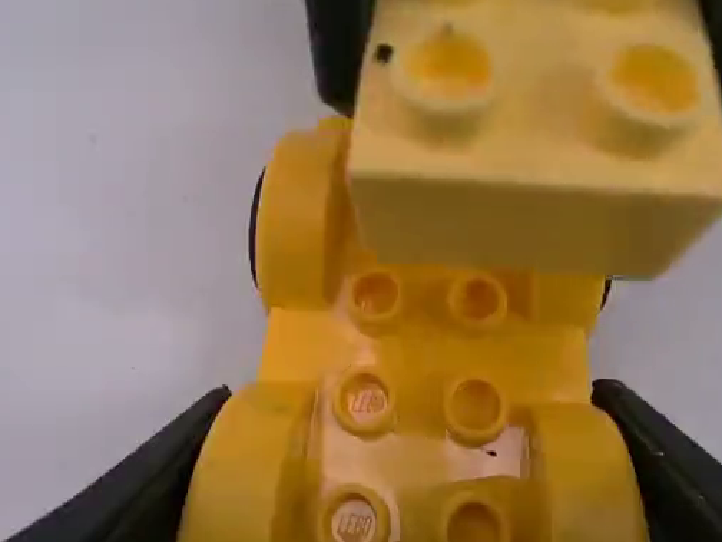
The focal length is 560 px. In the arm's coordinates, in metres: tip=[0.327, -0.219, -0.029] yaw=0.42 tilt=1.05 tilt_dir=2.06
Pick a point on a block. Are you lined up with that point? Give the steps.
Block: pixel (543, 208)
Where the gripper would land if it went straight down: (414, 415)
Error right in the picture ≈ 0.019 m
Error up in the picture ≈ 0.005 m
Picture right, in the arm's axes = (cos(yaw), sin(yaw)) = (cos(0.42), sin(0.42)) = (0.913, 0.408)
Picture up, in the arm's axes = (-sin(yaw), cos(yaw)) = (-0.408, 0.913)
Move = error right · picture right + error up · picture up = 0.019 · (0.913, 0.408) + 0.005 · (-0.408, 0.913) = (0.015, 0.012) m
Goal = tip + move = (0.327, -0.219) + (0.015, 0.012) = (0.342, -0.207) m
Length of the move = √(0.015² + 0.012²) = 0.019 m
Lined up (within 0.02 m)? 0.019 < 0.02, so yes
